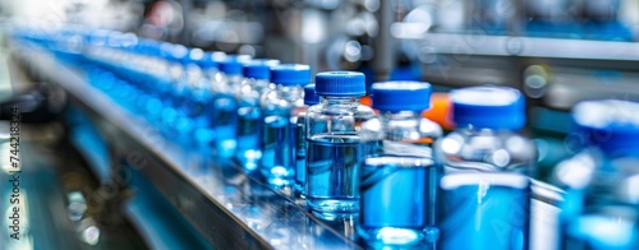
Input: Between the two, the blue vial cap near column 488, row 107 and the clear glass vial near column 399, row 167, which is the larger?
Output: The clear glass vial.
Input: Tell me how far it is between the blue vial cap near column 488, row 107 and the clear glass vial near column 399, row 167. Measure in cm. Round it.
Output: 5 cm.
Input: Determine whether the blue liquid in vial near column 395, row 198 is narrower than 4 cm.
Output: Yes.
Input: How wide is the clear glass vial near column 399, row 167 from the gripper's point of view? Measure in cm. Round it.
Output: 3 cm.
Input: Let me know the depth of the blue liquid in vial near column 395, row 198. Measure in cm. Round it.
Output: 38 cm.
Input: What's the distance to the blue vial cap near column 488, row 107 from the camera position? Measure in cm. Round it.
Output: 34 cm.
